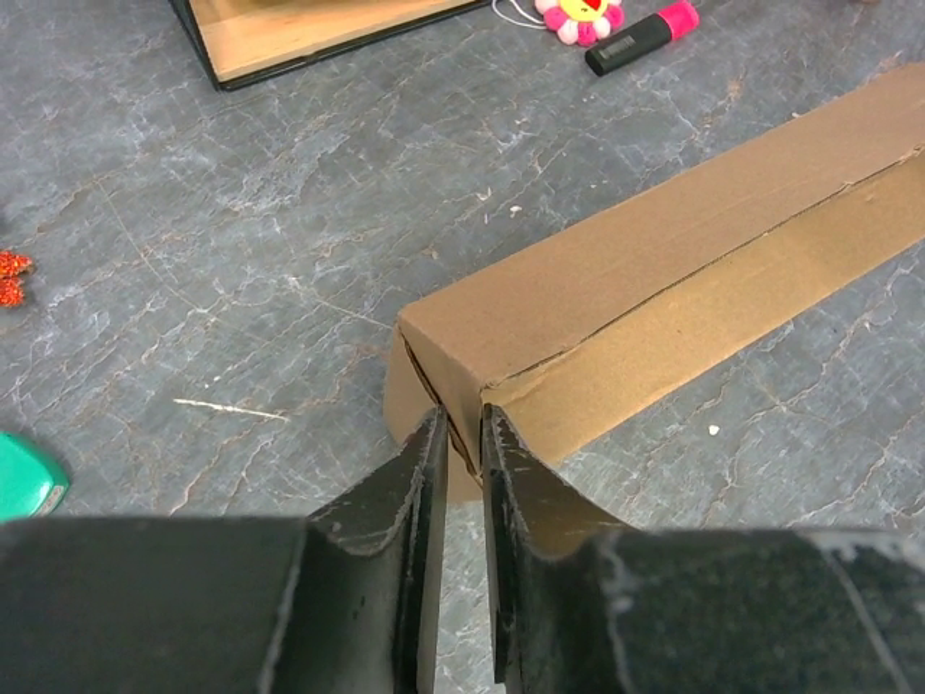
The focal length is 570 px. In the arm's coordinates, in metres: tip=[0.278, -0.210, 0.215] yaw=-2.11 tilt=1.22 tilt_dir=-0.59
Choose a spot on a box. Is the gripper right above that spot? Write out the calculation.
Box: pixel (586, 326)
Where the gripper would land: (454, 436)
Offset right in the image ≈ 0.039 m
Offset up in the image ≈ 0.033 m
Image right, in the arm's axes = (cos(yaw), sin(yaw)) = (cos(-2.11), sin(-2.11)) = (-0.513, -0.858)
Image up, in the arm's axes = (-sin(yaw), cos(yaw)) = (0.858, -0.513)
Move = offset right × image right + offset up × image up = 0.039 × (-0.513, -0.858) + 0.033 × (0.858, -0.513) = (0.008, -0.050) m
New position = tip + move = (0.278, -0.210) + (0.008, -0.050) = (0.286, -0.260) m
Length of the move = √(0.008² + (-0.050)²) = 0.051 m
Lined up (within 0.02 m)? 0.051 ≥ 0.02, so no
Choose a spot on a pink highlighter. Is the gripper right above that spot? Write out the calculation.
Pink highlighter: pixel (672, 22)
Where the gripper would land: (454, 436)
Offset right in the image ≈ 0.191 m
Offset up in the image ≈ 0.370 m
Image right, in the arm's axes = (cos(yaw), sin(yaw)) = (cos(-2.11), sin(-2.11)) = (-0.513, -0.858)
Image up, in the arm's axes = (-sin(yaw), cos(yaw)) = (0.858, -0.513)
Move = offset right × image right + offset up × image up = 0.191 × (-0.513, -0.858) + 0.370 × (0.858, -0.513) = (0.219, -0.354) m
New position = tip + move = (0.278, -0.210) + (0.219, -0.354) = (0.497, -0.564) m
Length of the move = √(0.219² + (-0.354)²) = 0.416 m
Lined up (within 0.02 m)? 0.416 ≥ 0.02, so no
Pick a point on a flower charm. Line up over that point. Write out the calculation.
Flower charm: pixel (583, 22)
Where the gripper would land: (454, 436)
Offset right in the image ≈ 0.116 m
Offset up in the image ≈ 0.362 m
Image right, in the arm's axes = (cos(yaw), sin(yaw)) = (cos(-2.11), sin(-2.11)) = (-0.513, -0.858)
Image up, in the arm's axes = (-sin(yaw), cos(yaw)) = (0.858, -0.513)
Move = offset right × image right + offset up × image up = 0.116 × (-0.513, -0.858) + 0.362 × (0.858, -0.513) = (0.251, -0.285) m
New position = tip + move = (0.278, -0.210) + (0.251, -0.285) = (0.529, -0.495) m
Length of the move = √(0.251² + (-0.285)²) = 0.380 m
Already lined up (within 0.02 m)? 0.380 ≥ 0.02, so no
